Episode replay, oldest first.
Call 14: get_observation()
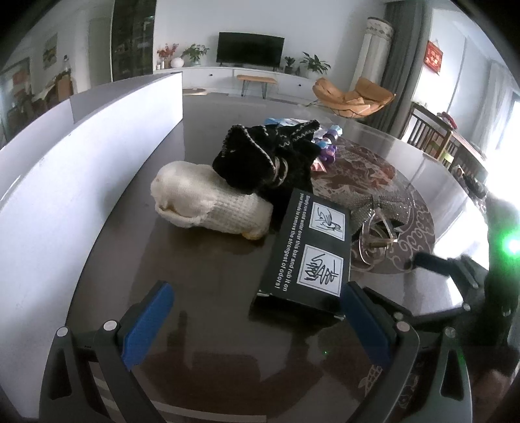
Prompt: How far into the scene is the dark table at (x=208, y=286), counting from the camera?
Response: The depth is 5.8 inches.

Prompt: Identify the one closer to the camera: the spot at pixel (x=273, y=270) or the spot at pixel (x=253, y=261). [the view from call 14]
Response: the spot at pixel (x=273, y=270)

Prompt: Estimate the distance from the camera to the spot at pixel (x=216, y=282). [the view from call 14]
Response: It's about 6.0 inches away.

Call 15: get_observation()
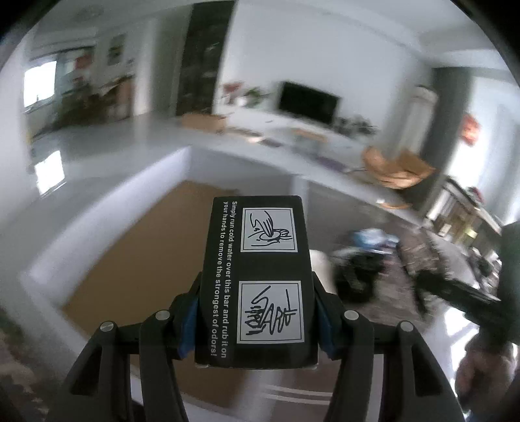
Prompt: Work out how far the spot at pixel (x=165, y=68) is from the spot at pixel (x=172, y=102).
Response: It's about 30.3 inches.

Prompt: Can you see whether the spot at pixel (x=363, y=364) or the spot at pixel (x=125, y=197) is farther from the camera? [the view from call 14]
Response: Probably the spot at pixel (x=125, y=197).

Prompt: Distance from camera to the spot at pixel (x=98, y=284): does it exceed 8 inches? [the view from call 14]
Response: No.

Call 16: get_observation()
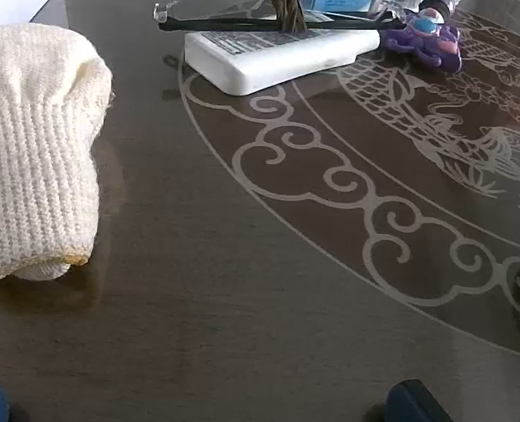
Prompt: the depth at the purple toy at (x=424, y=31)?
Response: 9.6 inches.

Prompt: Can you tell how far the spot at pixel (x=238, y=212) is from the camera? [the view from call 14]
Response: Maybe 6.4 inches.

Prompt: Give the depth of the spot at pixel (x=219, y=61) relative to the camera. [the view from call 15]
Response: 90.1 inches, roughly.

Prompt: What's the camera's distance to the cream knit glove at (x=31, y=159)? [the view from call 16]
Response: Approximately 5.1 inches.

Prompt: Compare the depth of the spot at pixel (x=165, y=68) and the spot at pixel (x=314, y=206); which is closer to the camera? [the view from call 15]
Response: That's the spot at pixel (x=314, y=206).

